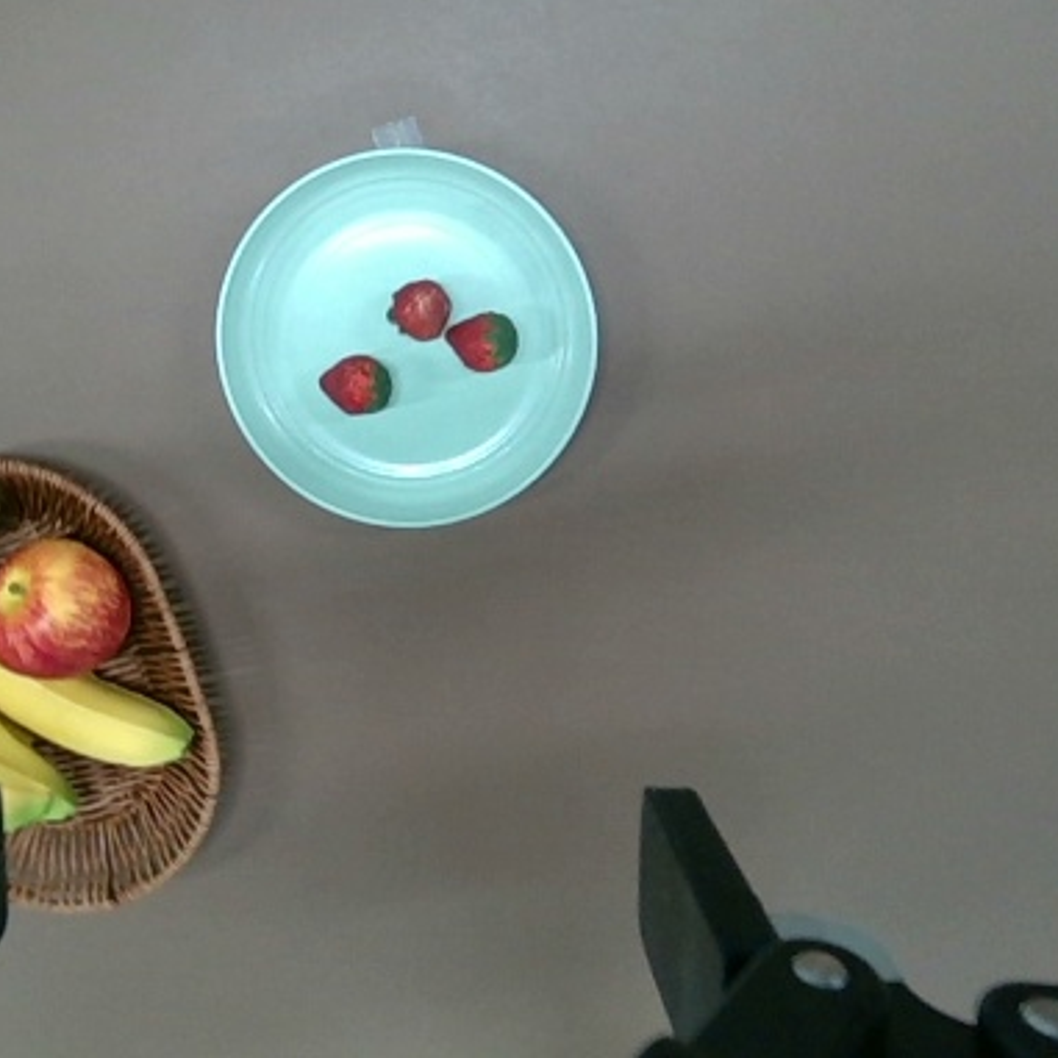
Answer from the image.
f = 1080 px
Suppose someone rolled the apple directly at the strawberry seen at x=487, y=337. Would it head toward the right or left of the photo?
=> right
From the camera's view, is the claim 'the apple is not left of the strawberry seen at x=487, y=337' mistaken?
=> yes
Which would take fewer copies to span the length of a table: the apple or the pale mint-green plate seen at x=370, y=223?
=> the pale mint-green plate
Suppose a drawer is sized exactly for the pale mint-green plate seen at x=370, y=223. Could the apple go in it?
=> yes
